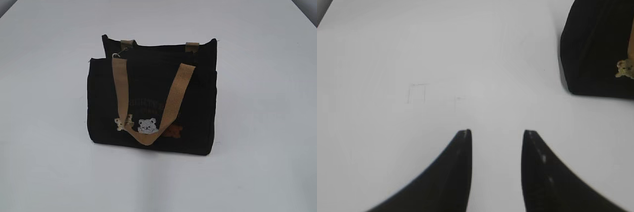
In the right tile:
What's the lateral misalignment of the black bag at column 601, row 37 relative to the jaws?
Right 11.4 centimetres.
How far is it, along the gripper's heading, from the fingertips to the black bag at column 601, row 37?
19.0 centimetres.
